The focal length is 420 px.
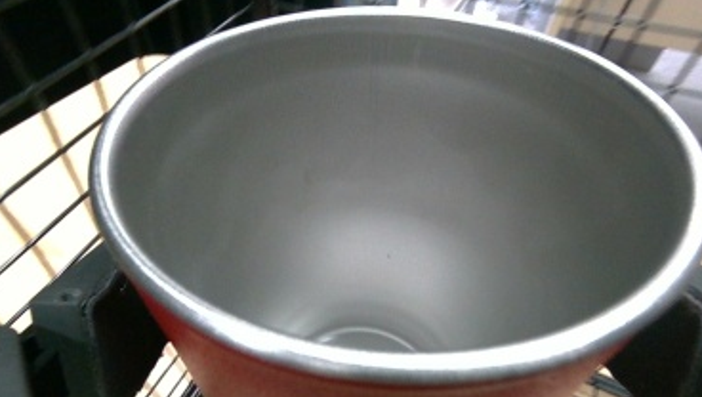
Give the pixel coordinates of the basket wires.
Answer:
(6, 107)

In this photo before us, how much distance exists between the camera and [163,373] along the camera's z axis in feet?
0.554

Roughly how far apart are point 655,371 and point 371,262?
0.245 feet

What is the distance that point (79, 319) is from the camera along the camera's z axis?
0.194 feet

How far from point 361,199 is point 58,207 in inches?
8.55

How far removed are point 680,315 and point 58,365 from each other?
9.6 centimetres

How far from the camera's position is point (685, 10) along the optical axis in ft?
3.576

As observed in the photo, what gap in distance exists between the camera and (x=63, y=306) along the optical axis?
5.9cm

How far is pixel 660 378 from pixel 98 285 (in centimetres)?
9.2

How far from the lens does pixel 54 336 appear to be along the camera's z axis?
60 millimetres

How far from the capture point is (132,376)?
7.2 centimetres

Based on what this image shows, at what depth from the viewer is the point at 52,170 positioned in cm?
26.2

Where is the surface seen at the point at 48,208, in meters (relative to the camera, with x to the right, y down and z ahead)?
(-0.183, 0.006, 0.241)

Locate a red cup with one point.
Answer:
(388, 165)

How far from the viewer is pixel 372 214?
0.406 ft

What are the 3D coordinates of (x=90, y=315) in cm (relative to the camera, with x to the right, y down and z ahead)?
(-3.9, 1.8, 6.0)
